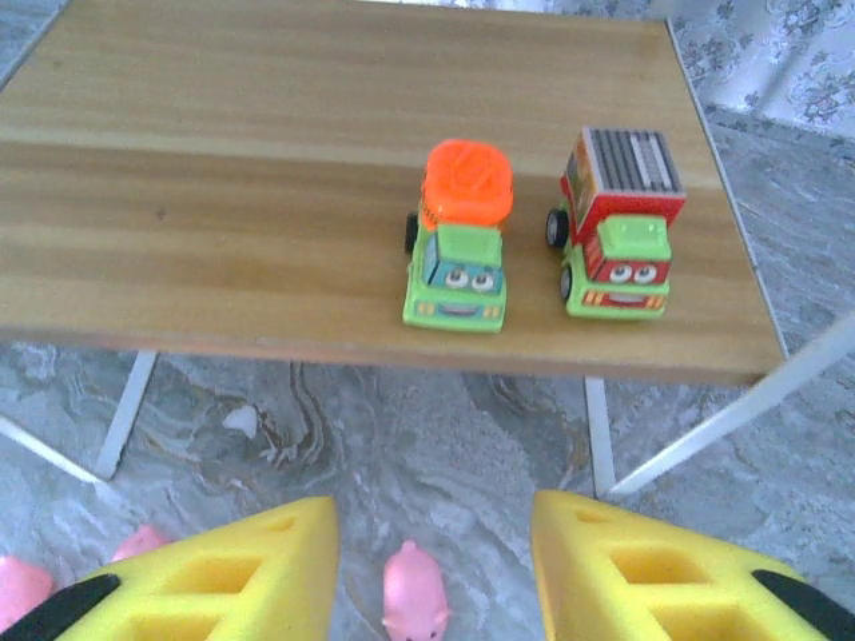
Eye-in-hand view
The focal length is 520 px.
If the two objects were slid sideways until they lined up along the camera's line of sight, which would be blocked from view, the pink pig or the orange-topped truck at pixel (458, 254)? The pink pig.
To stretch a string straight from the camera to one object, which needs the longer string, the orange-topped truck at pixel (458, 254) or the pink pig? The pink pig.
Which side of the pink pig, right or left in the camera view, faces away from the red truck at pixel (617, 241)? Left.
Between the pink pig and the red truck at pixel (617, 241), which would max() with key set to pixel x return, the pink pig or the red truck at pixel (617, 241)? The red truck.
